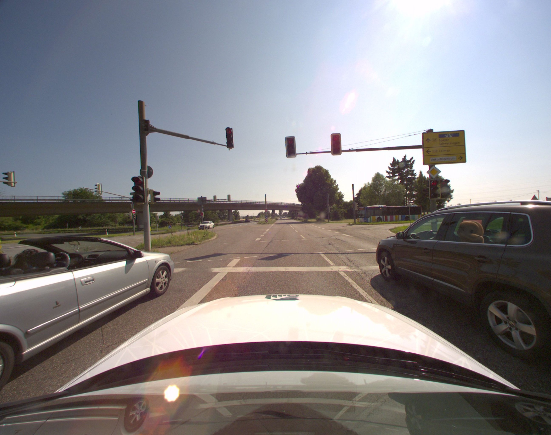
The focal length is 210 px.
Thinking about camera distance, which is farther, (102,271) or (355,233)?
(355,233)

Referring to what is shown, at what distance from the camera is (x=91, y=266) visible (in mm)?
3490

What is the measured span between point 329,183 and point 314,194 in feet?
14.9

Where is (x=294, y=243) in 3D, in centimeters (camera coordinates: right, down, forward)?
(88, 152, 1167)

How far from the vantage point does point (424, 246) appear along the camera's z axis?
3578mm

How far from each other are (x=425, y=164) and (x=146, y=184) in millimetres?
15578

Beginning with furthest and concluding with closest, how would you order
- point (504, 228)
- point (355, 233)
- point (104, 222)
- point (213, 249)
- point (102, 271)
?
point (104, 222), point (355, 233), point (213, 249), point (102, 271), point (504, 228)

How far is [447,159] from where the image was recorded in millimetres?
12758

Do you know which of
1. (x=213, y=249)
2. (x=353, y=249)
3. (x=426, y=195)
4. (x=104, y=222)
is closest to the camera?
(x=353, y=249)

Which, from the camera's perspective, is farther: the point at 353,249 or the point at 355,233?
the point at 355,233

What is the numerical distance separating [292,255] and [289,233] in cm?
1065

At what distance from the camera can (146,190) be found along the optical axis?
9120 millimetres

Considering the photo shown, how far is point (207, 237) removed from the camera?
14.4m

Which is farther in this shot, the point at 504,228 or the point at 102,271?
the point at 102,271

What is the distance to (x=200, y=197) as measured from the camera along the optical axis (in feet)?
144

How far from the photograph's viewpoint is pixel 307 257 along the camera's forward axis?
766 cm

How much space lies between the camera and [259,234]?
59.5 feet

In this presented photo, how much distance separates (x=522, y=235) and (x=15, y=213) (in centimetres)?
6093

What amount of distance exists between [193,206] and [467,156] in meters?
61.6

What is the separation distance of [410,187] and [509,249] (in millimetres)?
69380

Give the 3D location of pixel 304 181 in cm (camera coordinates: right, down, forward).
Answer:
(706, -963, 5820)

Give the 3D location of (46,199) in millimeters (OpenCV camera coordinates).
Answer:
(-42956, -2963, 38032)

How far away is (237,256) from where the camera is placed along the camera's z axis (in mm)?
8066
